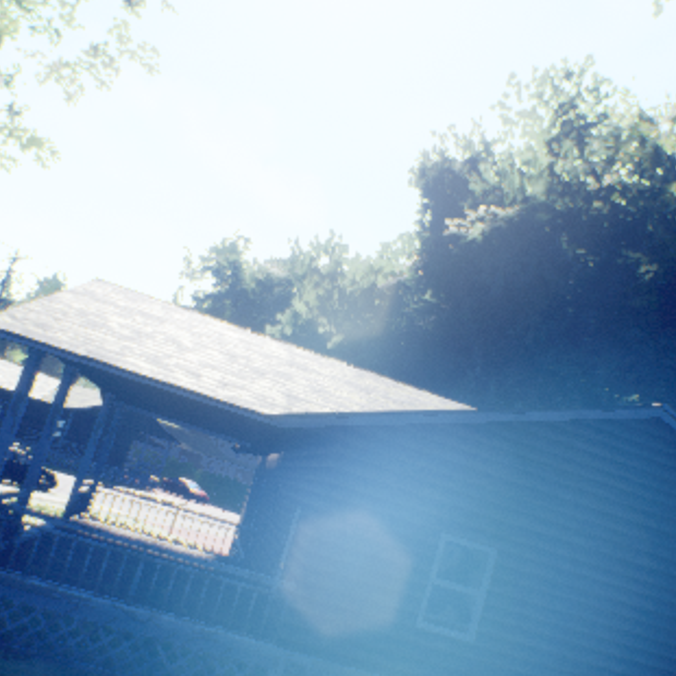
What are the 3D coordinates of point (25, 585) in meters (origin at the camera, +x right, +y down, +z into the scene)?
(-4.60, 3.71, 9.98)

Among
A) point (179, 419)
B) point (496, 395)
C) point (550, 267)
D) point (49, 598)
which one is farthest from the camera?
point (496, 395)

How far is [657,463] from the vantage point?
1222 centimetres

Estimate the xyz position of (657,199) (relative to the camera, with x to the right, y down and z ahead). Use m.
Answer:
(9.89, -4.09, 22.06)

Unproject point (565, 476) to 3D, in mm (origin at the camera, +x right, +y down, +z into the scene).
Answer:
(3970, 2483, 11873)

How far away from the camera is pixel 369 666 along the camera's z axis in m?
10.7

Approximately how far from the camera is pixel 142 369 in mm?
10586

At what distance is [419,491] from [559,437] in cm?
270

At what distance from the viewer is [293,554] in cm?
1210

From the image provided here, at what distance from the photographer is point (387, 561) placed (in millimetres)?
11061

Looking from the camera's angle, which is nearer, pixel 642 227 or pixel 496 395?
pixel 642 227

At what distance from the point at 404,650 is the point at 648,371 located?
54.9 ft

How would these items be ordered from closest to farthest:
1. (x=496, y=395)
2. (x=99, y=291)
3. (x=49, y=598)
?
1. (x=49, y=598)
2. (x=99, y=291)
3. (x=496, y=395)

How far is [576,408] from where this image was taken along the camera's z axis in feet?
37.7

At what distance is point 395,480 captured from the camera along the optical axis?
11336 millimetres

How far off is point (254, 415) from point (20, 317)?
13.0 feet

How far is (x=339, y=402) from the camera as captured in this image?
1288cm

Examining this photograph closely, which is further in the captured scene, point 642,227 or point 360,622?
point 642,227

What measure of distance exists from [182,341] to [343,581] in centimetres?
540

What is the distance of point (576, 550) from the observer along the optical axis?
1166 cm

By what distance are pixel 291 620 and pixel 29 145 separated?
17704 mm

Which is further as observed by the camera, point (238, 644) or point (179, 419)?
point (179, 419)

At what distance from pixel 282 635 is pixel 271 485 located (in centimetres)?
1020
